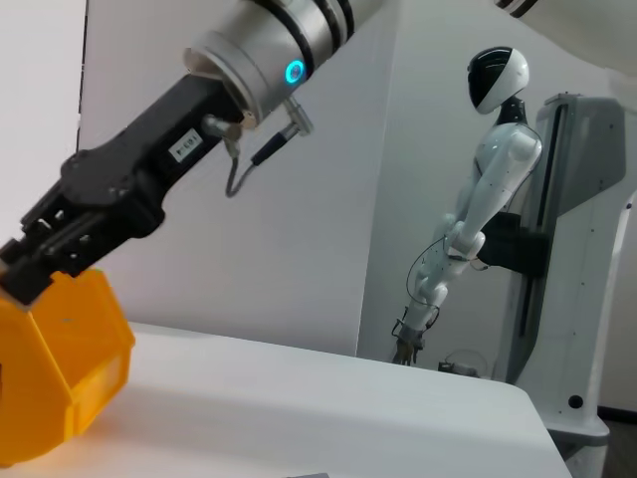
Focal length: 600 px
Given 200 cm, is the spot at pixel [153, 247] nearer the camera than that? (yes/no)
Yes
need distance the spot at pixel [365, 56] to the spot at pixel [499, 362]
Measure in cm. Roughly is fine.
It's about 162 cm.
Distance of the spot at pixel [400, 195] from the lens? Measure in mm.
I'd say 2461 mm.
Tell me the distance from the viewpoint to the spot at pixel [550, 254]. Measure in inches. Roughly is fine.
The camera is 76 in from the spot at pixel [550, 254].
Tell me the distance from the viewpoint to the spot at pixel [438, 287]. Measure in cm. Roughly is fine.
About 196 cm.
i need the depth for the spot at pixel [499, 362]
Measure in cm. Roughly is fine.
The spot at pixel [499, 362] sits about 213 cm away.
